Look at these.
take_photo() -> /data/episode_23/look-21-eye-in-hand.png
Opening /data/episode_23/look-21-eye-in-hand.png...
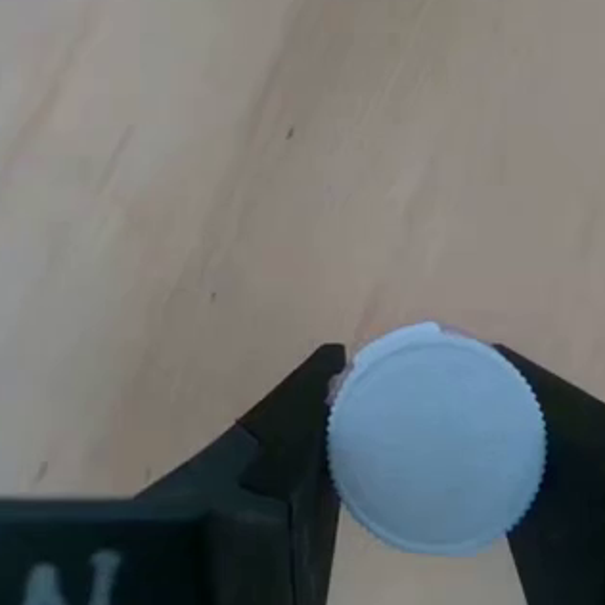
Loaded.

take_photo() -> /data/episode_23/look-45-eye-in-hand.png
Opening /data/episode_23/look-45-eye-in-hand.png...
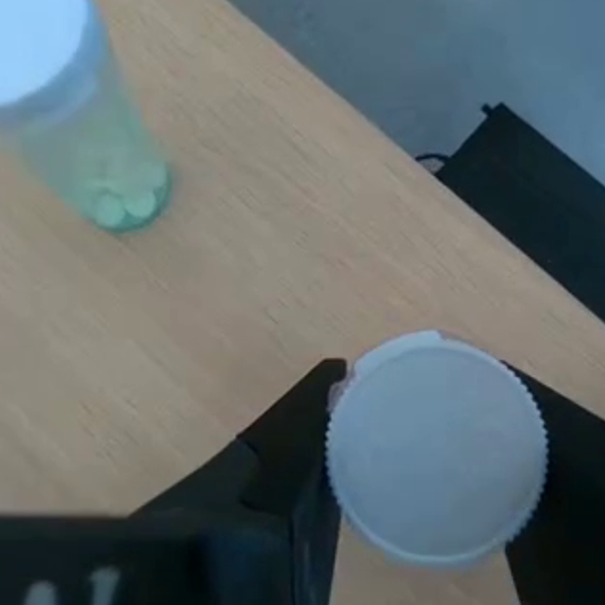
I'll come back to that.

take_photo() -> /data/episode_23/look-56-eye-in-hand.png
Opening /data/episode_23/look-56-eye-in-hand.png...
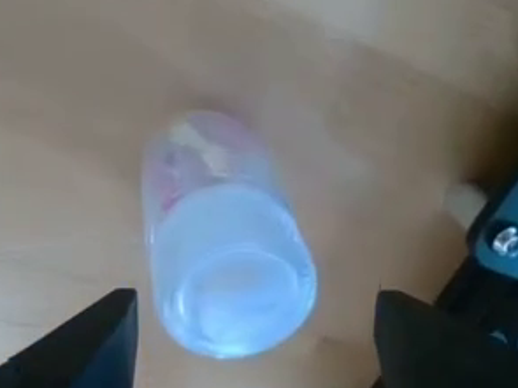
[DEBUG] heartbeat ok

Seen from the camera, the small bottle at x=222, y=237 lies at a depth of 11 centimeters.
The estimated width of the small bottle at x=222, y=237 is 3 centimeters.
